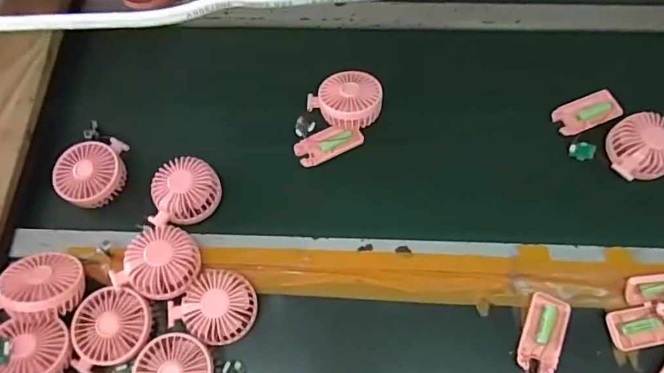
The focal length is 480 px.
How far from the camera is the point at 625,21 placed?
0.793m

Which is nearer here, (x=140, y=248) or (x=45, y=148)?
(x=140, y=248)

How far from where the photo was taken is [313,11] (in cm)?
77.3

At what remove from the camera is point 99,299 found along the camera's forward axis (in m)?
0.574

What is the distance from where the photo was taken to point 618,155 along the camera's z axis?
2.178ft

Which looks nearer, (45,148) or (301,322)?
(301,322)

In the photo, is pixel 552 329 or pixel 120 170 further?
pixel 120 170

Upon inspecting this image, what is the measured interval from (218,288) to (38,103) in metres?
0.407

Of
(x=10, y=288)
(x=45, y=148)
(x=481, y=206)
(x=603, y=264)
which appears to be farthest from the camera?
(x=481, y=206)

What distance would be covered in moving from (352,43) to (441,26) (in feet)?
0.475

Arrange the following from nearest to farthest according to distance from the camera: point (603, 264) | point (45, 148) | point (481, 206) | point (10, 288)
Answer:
point (10, 288) → point (603, 264) → point (45, 148) → point (481, 206)

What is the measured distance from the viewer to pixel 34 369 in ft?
1.751

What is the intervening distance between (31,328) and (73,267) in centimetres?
8.0

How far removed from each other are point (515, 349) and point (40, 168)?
688 millimetres

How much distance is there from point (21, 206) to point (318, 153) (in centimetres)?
42.1

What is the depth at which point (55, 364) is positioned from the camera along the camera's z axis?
540 millimetres

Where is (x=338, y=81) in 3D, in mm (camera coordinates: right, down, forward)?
(9, -149, 677)

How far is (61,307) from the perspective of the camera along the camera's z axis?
562mm

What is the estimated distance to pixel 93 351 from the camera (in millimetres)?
557

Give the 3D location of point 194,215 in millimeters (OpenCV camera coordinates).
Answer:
(-184, 38, 634)

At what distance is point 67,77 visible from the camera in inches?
28.48

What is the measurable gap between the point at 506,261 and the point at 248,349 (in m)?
0.348

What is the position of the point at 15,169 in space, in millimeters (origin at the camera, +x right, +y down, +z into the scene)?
(-440, -23, 656)
